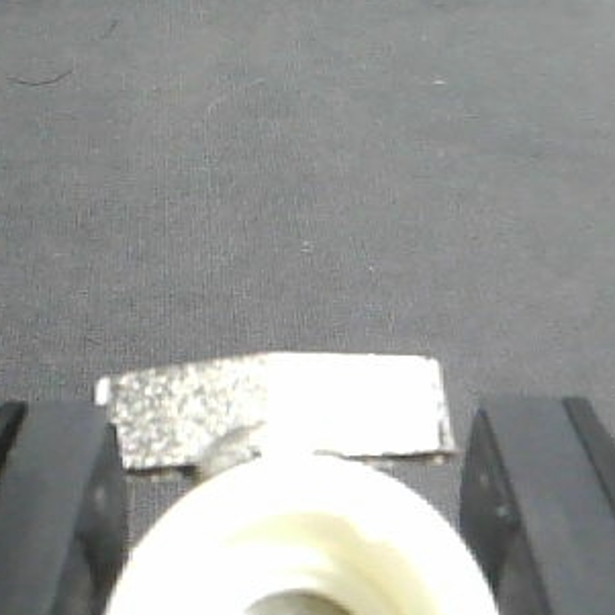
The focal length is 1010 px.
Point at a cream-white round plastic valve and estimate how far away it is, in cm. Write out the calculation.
Position in the image: (303, 583)
Edge pixels: (119, 582), (483, 582)
Size in pixels = 483 - 119 = 364 px
Physical size ≈ 3.3 cm
Distance from the camera = focal length × physical size / size in pixels = 1010 × 3.3 / 364 = 9.2 cm
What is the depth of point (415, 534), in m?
0.094
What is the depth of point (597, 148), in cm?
58.5
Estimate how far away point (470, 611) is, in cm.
8.8
